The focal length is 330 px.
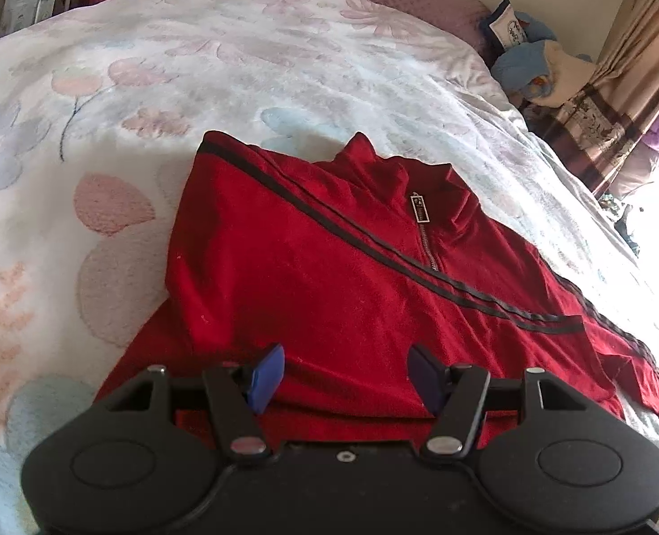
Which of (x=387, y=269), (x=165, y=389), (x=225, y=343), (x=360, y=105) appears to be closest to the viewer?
(x=165, y=389)

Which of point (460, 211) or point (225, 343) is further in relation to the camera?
point (460, 211)

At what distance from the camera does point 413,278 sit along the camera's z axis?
256mm

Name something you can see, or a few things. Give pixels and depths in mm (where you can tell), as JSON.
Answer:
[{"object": "floral bedspread", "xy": [158, 80], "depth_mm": 334}, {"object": "brown patterned curtain", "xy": [614, 94]}]

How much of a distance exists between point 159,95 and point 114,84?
71 mm

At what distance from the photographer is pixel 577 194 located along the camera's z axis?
787mm

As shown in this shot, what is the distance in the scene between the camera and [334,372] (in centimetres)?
16.6

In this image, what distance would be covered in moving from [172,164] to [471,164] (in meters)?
0.417

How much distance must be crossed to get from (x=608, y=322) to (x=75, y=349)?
583 mm

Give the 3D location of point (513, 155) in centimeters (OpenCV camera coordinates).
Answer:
(44.2, -27.5, 69.1)

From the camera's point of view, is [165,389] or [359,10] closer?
[165,389]

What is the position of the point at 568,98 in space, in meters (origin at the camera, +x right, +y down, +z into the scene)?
(1.269, -0.927, 1.285)

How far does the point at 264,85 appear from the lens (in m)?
0.411

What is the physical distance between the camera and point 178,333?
14.8cm

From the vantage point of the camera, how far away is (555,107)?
1353 mm

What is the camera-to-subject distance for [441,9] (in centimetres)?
125.9

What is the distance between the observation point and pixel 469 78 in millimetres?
1180

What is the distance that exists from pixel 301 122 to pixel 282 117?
23 millimetres
